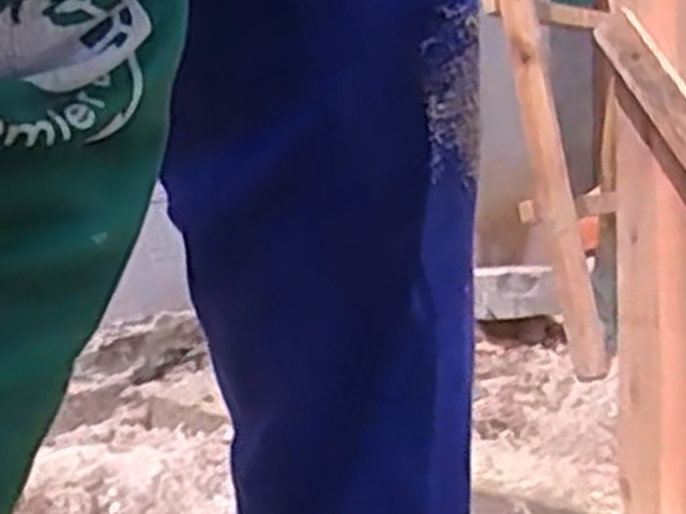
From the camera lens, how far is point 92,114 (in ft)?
0.687

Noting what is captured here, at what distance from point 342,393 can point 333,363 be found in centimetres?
1.4

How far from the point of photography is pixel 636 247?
979 mm

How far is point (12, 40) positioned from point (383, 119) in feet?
0.741

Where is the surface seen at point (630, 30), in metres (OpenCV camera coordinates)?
(0.261, -0.204, 0.915)

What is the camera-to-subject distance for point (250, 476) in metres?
0.508

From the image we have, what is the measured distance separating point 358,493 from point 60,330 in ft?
0.867

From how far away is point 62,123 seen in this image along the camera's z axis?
0.206 m

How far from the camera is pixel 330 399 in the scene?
1.506 feet

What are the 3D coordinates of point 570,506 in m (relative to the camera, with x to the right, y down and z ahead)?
(0.277, 0.297, 1.287)

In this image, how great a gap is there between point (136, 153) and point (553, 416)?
168.7 centimetres

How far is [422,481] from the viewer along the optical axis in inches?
18.32

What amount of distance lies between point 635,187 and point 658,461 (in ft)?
0.844

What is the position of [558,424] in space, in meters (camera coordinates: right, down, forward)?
(0.375, 0.286, 1.829)

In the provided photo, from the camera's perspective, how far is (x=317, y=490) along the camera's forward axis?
0.475 meters

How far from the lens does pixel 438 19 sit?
39.2 cm

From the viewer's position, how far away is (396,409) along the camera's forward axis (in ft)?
1.491
